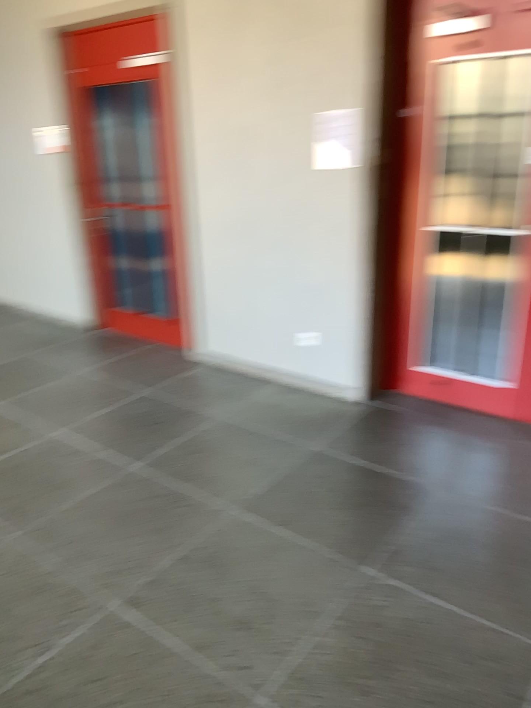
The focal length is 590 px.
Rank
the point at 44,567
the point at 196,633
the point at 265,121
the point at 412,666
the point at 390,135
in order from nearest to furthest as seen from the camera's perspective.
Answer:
the point at 412,666
the point at 196,633
the point at 44,567
the point at 390,135
the point at 265,121

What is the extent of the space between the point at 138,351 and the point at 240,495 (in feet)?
7.08

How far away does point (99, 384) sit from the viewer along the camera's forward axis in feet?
13.4

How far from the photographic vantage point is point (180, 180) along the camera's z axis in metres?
3.96

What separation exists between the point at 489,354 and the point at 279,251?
1435 mm

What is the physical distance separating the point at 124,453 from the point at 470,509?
5.80 feet

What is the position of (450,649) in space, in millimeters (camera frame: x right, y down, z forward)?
(605, 985, 1909)

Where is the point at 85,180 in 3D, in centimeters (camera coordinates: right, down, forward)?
(-138, -128, 453)

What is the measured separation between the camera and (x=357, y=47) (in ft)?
10.7

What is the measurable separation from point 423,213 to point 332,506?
1665 mm

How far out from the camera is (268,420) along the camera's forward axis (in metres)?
3.50

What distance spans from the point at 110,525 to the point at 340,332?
188 cm

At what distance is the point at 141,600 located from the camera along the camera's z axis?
7.05ft

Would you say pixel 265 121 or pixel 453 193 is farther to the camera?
pixel 265 121

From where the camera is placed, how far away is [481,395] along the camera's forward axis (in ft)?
11.5

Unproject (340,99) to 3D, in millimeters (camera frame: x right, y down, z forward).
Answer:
(435, -1415, 3375)

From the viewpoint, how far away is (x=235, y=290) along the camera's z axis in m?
4.02

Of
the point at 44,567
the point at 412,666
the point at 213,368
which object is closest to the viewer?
the point at 412,666

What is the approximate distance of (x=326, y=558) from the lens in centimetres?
234

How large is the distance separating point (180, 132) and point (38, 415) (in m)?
2.02

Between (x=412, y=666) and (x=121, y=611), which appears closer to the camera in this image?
(x=412, y=666)

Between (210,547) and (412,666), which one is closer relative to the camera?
(412,666)

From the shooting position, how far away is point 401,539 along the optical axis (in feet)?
7.99
